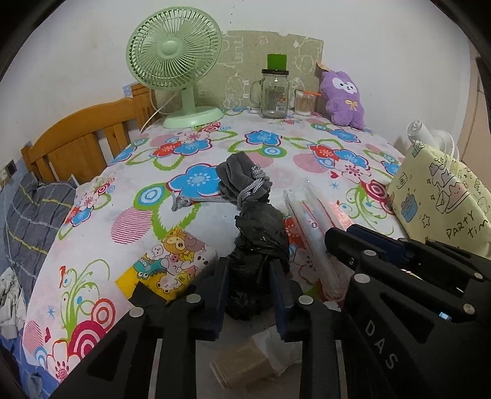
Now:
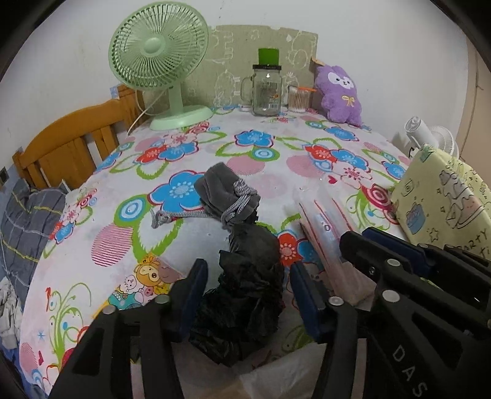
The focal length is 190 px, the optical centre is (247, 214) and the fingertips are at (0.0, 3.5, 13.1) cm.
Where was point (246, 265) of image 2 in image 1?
[258, 228]
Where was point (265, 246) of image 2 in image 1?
[275, 220]
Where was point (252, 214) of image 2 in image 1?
[265, 195]
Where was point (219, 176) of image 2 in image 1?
[240, 160]
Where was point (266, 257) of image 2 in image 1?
[276, 226]
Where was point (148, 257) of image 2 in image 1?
[175, 230]
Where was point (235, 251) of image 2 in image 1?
[249, 218]
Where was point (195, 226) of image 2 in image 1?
[212, 209]
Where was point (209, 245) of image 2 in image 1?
[225, 224]
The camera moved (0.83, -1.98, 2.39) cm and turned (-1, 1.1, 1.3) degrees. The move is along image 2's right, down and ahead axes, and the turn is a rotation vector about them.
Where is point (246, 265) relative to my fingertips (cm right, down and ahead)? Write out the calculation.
In image 1: (258, 228)
Lens distortion: small
With the camera's turn undone = (258, 228) rotated by (1, -1.1, -1.3) degrees = (255, 224)
Shift in y = 224 - 265 = -41 px
Pixels from centre = 224 - 214 = 10 px
Depth = (focal length × move down - pixels from centre × move ahead) / shift = (190 × (-1.98) - 10 × 2.39) / (-41) = (-376.2 - 23.9) / (-41) = -400.1 / (-41) = 9.8 cm
Right of the camera = (x - centre x) × depth / focal length = (246 - 247) × 9.8 / 190 = -0.1 cm
Down from the camera = (y - centre y) × depth / focal length = (265 - 214) × 9.8 / 190 = 2.6 cm
Offset = (right, down, depth) - fingertips = (-0.1, 2.6, 9.8) - (0.0, 3.5, 13.1) = (-0.1, -0.9, -3.3) cm
If I closed now, would that point be between the fingertips? maybe
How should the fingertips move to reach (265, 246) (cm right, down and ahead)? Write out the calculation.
In image 1: (275, 220)
Lens distortion: small
With the camera's turn undone = (275, 220) rotated by (1, -1.1, -1.3) degrees = (271, 216)
Shift in y = 216 - 246 = -30 px
Pixels from centre = 216 - 214 = 2 px
Depth = (focal length × move down - pixels from centre × move ahead) / shift = (190 × (-1.98) - 2 × 2.39) / (-30) = (-376.2 - 4.78) / (-30) = -380.98 / (-30) = 12.7 cm
Right of the camera = (x - centre x) × depth / focal length = (265 - 247) × 12.7 / 190 = 1.2 cm
Down from the camera = (y - centre y) × depth / focal length = (246 - 214) × 12.7 / 190 = 2.1 cm
Offset = (right, down, depth) - fingertips = (1.2, 2.1, 12.7) - (0.0, 3.5, 13.1) = (1.2, -1.4, -0.4) cm
If I closed now, would that point be between the fingertips? maybe
